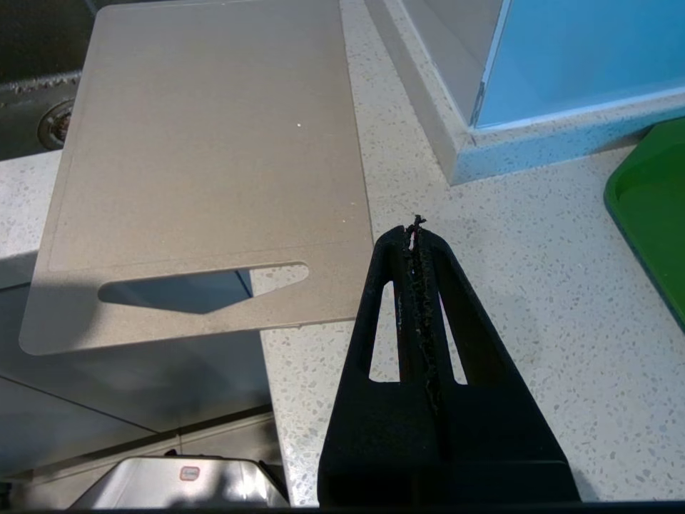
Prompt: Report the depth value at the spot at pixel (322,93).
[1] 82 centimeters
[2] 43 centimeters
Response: [2] 43 centimeters

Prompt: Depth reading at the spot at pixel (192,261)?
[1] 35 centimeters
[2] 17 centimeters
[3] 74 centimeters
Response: [1] 35 centimeters

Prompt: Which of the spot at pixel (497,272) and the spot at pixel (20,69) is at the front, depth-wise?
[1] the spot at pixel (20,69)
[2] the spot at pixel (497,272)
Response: [2] the spot at pixel (497,272)

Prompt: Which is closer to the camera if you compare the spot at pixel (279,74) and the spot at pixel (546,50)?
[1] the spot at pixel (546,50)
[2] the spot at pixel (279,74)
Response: [1] the spot at pixel (546,50)

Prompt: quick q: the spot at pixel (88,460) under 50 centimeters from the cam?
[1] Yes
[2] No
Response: [2] No

